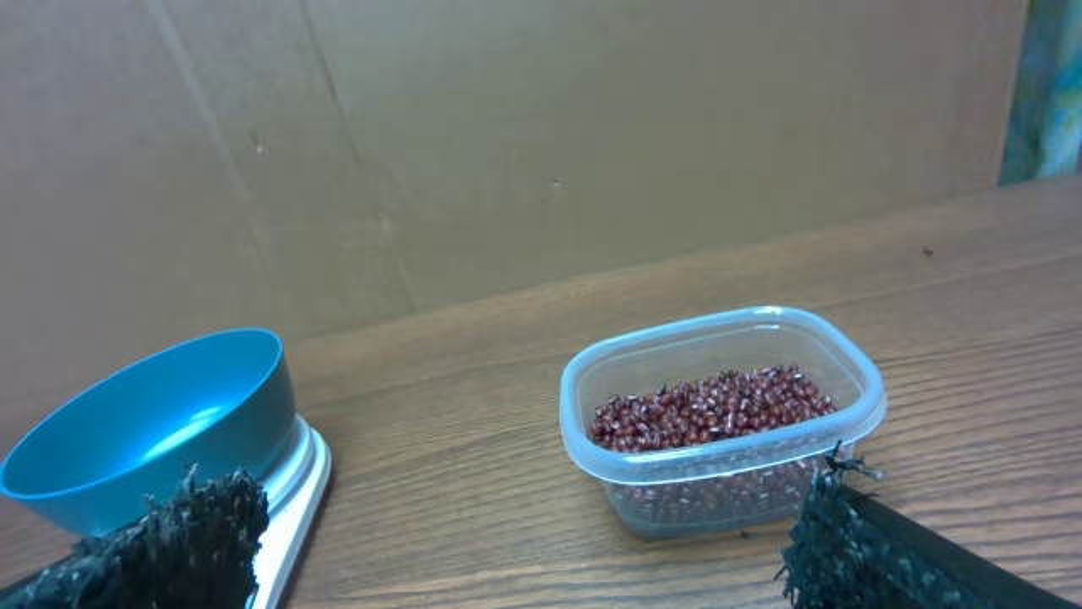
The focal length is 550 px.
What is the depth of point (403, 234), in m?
0.609
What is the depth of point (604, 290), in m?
0.585
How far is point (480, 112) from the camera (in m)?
0.553
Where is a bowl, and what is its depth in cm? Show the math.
Location: (731, 482)
Edges: (570, 455), (882, 385)
Apparent size = sqrt((882 - 570)^2 + (455 - 385)^2) = 320 px
Actual size ≈ 15.1 cm
Distance = focal length * actual size / apparent size = 550 * 15.1 / 320 = 26.0 cm
